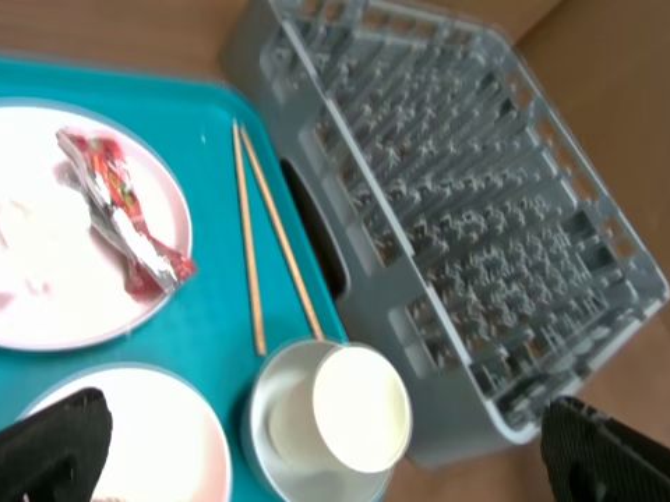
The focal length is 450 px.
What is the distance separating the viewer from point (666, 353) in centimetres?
78.6

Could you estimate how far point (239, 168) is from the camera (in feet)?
1.43

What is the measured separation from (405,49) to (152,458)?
0.59 m

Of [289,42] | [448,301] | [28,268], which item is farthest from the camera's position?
[448,301]

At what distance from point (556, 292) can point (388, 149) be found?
299 mm

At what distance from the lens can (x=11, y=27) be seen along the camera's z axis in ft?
1.25

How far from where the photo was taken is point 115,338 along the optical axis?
30.9cm

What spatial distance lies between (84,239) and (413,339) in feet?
0.88

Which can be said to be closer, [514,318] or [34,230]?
[34,230]

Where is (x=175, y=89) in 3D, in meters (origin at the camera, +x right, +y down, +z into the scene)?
(-0.153, -0.154, 0.429)

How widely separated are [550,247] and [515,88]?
27.4 cm

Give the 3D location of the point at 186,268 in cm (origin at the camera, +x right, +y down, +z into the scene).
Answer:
(-10.8, 1.3, 32.8)

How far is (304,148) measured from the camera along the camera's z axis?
432 millimetres

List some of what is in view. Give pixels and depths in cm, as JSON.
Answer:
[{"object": "smooth round pale-pink plate", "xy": [161, 432], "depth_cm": 27.6}]

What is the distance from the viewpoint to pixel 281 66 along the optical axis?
446mm

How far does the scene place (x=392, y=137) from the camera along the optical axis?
0.59 meters

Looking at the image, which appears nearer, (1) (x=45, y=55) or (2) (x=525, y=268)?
(1) (x=45, y=55)

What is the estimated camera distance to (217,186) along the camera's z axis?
0.42m
